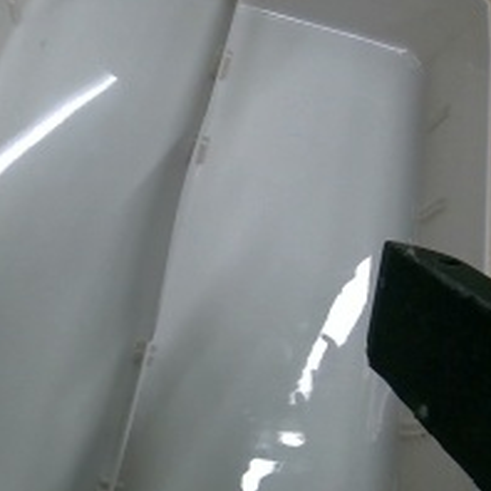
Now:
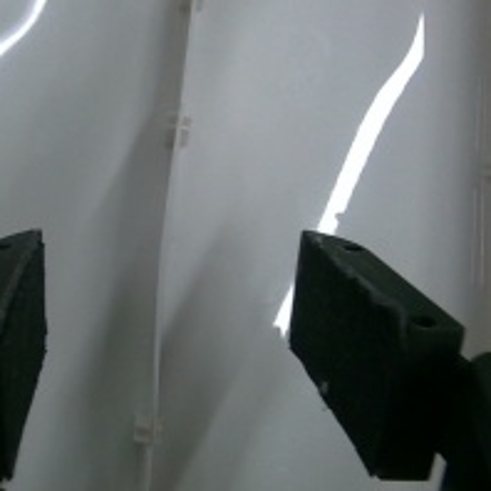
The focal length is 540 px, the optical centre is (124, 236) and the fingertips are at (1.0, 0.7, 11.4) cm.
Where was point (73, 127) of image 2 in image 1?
[119, 142]
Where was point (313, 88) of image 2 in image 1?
[301, 140]
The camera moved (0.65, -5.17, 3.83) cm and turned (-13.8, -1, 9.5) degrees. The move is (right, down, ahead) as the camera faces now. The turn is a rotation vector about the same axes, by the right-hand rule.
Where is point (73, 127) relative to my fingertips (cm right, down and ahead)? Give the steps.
In image 1: (119, 142)
Lens distortion: small
Without the rotation = (119, 142) rotated by (13.8, 1, -9.5) degrees = (100, 1)
Parallax in y = 1 - 127 = -126 px
Pixels from centre = 1 - 236 = -235 px
Depth = (focal length * move down - pixels from centre * move ahead) / parallax = (540 * (-5.17) - (-235) * 3.83) / (-126) = (-2791.8 - (-900.05)) / (-126) = -1891.75 / (-126) = 15.0 cm
Right of the camera = (x - centre x) * depth / focal length = (73 - 124) * 15.0 / 540 = -1.4 cm
Down from the camera = (y - centre y) * depth / focal length = (127 - 236) * 15.0 / 540 = -3.0 cm
From the fingertips = (right, down, depth) - fingertips = (-1.4, -3.0, 15.0) - (1.0, 0.7, 11.4) = (-2.4, -3.7, 3.6) cm
Between the fingers? no
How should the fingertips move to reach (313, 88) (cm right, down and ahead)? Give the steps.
In image 1: (301, 140)
Lens distortion: small
Without the rotation = (301, 140) rotated by (13.8, 1, -9.5) degrees = (295, -36)
Parallax in y = -36 - 88 = -124 px
Pixels from centre = -36 - 236 = -272 px
Depth = (focal length * move down - pixels from centre * move ahead) / parallax = (540 * (-5.17) - (-272) * 3.83) / (-124) = (-2791.8 - (-1041.76)) / (-124) = -1750.04 / (-124) = 14.1 cm
Right of the camera = (x - centre x) * depth / focal length = (313 - 124) * 14.1 / 540 = 4.9 cm
Down from the camera = (y - centre y) * depth / focal length = (88 - 236) * 14.1 / 540 = -3.9 cm
From the fingertips = (right, down, depth) - fingertips = (4.9, -3.9, 14.1) - (1.0, 0.7, 11.4) = (3.9, -4.6, 2.7) cm
Between the fingers? no
